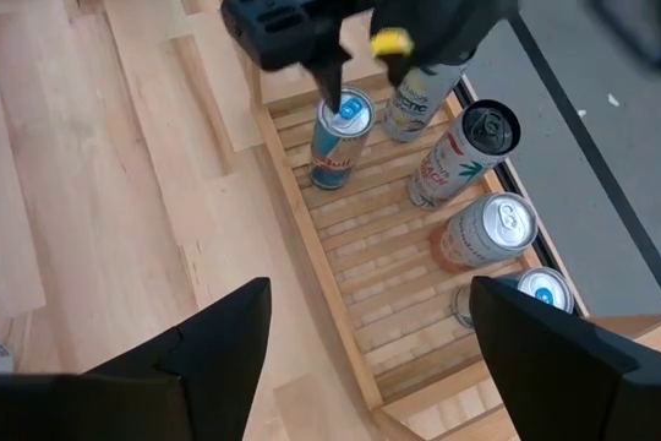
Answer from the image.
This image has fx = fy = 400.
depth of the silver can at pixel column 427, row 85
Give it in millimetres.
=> 391 mm
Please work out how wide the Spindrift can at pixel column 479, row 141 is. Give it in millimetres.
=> 51 mm
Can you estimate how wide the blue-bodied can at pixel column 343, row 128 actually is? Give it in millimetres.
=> 48 mm
